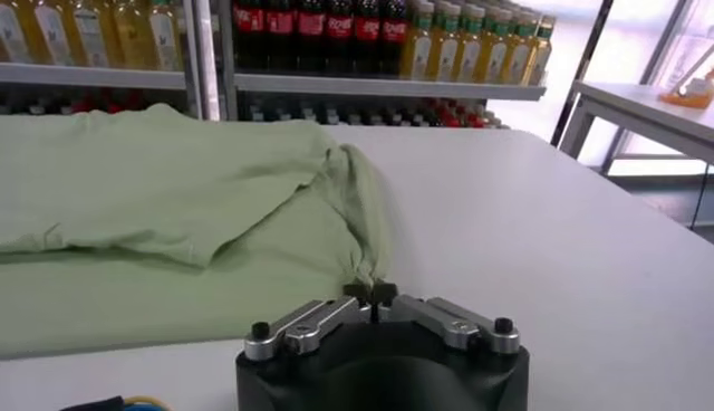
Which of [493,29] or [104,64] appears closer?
[104,64]

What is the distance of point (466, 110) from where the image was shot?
1.250 meters

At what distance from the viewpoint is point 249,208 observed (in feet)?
0.951

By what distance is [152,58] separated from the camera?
84.1 centimetres

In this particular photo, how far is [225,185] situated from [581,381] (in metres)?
0.283

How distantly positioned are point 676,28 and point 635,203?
2.020m

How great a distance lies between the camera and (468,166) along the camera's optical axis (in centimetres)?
40.8

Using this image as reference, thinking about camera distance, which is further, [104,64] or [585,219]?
[104,64]

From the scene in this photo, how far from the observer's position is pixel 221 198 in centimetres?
29.9

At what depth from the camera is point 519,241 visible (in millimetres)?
297

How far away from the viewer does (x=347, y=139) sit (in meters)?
0.438

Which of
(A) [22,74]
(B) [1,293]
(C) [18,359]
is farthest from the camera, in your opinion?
(A) [22,74]

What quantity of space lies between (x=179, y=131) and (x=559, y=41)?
172.4cm

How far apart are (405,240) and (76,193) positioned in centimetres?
25.9

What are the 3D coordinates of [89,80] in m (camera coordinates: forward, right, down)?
(0.810, -0.601, -0.285)

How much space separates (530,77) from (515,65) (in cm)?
6.9

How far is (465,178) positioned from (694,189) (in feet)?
8.907

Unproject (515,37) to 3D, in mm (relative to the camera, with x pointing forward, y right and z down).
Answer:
(1002, 422, -471)

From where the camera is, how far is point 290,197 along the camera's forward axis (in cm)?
31.0

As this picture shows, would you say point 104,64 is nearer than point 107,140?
No

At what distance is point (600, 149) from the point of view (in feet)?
6.980

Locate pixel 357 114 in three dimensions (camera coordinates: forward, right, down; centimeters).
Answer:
(118.1, -1.3, -30.5)

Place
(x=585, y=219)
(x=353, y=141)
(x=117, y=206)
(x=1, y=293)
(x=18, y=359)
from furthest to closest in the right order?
1. (x=353, y=141)
2. (x=585, y=219)
3. (x=117, y=206)
4. (x=1, y=293)
5. (x=18, y=359)
